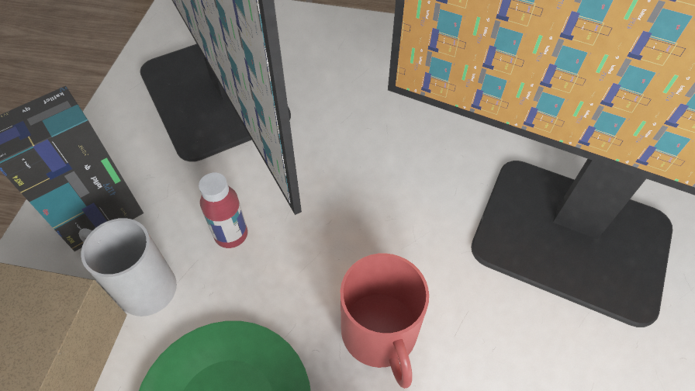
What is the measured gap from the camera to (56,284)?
52.4cm

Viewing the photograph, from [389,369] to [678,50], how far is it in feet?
1.317

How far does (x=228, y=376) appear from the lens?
1.852 feet

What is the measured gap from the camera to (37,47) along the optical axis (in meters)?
2.088

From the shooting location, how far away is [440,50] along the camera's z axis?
20.57 inches

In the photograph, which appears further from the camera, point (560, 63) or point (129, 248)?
point (129, 248)

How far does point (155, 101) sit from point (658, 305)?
707 mm

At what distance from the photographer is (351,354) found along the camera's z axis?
1.904ft

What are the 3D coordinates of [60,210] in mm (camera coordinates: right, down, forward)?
(-319, 17, 591)

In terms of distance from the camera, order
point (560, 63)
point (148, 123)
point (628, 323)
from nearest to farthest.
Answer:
point (560, 63), point (628, 323), point (148, 123)

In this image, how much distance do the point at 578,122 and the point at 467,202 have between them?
20.5 centimetres

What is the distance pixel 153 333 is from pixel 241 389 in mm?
123

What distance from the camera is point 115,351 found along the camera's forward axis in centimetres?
58.3

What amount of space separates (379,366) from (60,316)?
0.322 metres

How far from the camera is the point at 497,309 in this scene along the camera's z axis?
611 millimetres

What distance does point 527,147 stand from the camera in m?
0.744

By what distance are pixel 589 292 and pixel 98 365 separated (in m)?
0.548

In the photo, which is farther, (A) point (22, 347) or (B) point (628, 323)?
(B) point (628, 323)

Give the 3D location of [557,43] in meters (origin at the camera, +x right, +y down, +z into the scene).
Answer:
(0.182, -0.132, 0.461)

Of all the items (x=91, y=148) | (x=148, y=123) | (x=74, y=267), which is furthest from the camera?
(x=148, y=123)

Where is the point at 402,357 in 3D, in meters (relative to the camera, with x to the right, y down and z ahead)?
(0.051, 0.150, 0.493)

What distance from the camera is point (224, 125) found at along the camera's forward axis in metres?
0.751

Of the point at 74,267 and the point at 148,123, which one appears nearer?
the point at 74,267
